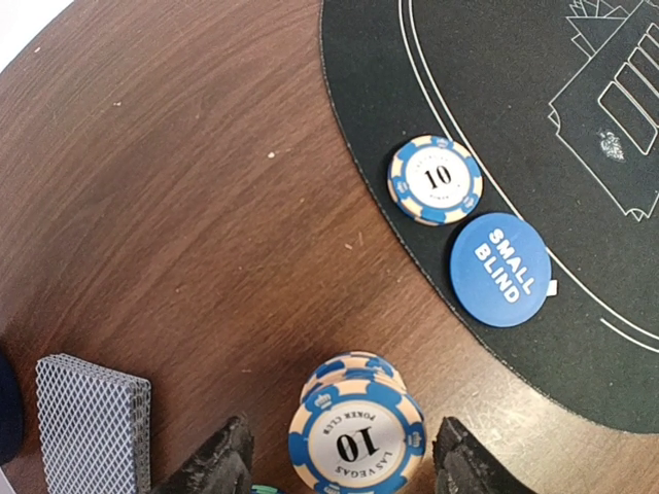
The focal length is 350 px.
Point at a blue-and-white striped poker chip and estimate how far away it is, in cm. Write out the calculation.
Pixel: (436, 179)
Edge pixels: (402, 147), (468, 213)
Size in pixels = sqrt((468 - 402)**2 + (213 - 147)**2) = 93 px
Actual size ~ 4.0 cm
Distance from the camera = focal length * actual size / size in pixels = 350 * 4.0 / 93 = 15.1 cm
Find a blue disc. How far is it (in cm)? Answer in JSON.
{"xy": [499, 257], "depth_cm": 13.6}
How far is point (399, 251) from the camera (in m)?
0.144
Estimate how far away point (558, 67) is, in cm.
15.9
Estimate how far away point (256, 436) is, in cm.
13.2
